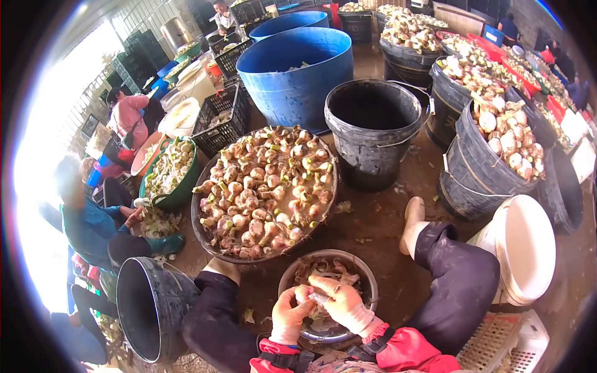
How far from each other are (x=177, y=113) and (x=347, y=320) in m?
1.61

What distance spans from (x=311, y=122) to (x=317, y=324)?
0.87 m

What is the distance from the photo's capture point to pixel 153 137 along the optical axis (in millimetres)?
1317

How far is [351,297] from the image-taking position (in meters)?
0.33

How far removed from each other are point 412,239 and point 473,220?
1.156ft

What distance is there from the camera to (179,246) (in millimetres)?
830

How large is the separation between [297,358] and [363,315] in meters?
0.17

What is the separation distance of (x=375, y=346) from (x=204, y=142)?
1.24 metres

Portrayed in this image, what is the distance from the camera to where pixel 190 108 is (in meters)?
1.04

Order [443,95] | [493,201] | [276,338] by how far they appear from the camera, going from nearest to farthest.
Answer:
[276,338]
[493,201]
[443,95]

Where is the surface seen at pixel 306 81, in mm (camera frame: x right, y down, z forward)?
(-41, -451, 695)

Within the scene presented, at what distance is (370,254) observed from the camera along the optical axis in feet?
2.28

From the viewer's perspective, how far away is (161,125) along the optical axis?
1.13 meters

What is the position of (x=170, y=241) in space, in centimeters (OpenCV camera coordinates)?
(-76.7, 26.1, 78.0)

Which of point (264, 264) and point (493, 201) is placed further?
point (264, 264)

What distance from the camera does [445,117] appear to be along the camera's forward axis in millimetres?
709

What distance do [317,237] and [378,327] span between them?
48.6 cm

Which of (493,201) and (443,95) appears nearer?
(493,201)

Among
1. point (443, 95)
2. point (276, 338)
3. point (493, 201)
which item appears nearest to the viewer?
point (276, 338)

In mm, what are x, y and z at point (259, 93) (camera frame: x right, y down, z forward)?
(-266, -462, 789)

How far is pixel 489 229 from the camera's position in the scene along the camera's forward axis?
37.2cm

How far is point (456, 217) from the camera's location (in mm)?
668
